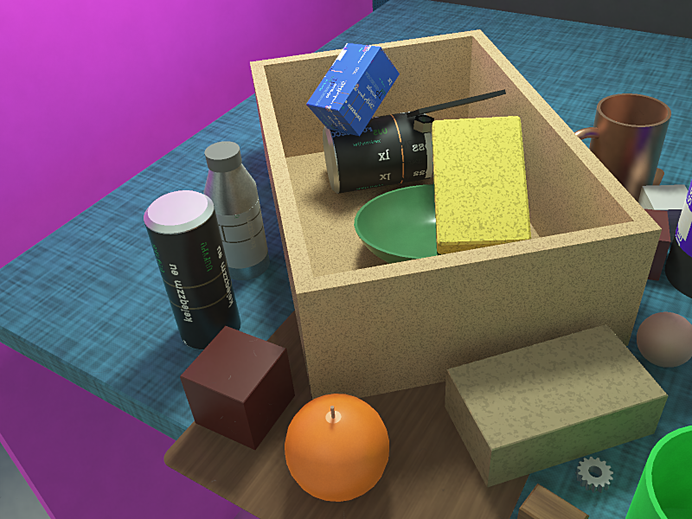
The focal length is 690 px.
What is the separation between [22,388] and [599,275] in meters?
0.689

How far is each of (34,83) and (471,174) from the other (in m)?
0.482

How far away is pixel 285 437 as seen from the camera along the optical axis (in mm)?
512

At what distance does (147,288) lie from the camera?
653 millimetres

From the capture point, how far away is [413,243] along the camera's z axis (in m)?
0.655

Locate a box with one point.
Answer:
(551, 403)

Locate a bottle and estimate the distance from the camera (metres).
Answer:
[236,211], 0.602 metres

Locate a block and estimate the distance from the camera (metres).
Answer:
(239, 386), 0.480 metres

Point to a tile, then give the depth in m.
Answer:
[456,103], 0.631 m

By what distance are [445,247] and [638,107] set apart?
278mm

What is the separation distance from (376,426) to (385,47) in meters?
0.456

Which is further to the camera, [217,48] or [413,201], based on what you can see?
[217,48]

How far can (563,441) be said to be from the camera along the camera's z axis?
0.461 m

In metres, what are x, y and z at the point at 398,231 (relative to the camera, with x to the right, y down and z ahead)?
(0.051, -0.028, 0.672)

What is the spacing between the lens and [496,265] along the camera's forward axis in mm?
474

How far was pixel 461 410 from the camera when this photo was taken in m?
0.484

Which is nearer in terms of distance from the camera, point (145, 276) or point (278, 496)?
point (278, 496)

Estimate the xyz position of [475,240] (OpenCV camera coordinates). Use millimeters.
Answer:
(102, -15, 539)

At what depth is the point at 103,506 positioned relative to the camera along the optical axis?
3.413ft

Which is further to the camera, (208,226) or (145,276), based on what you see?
(145,276)

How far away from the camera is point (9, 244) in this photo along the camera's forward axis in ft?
2.504
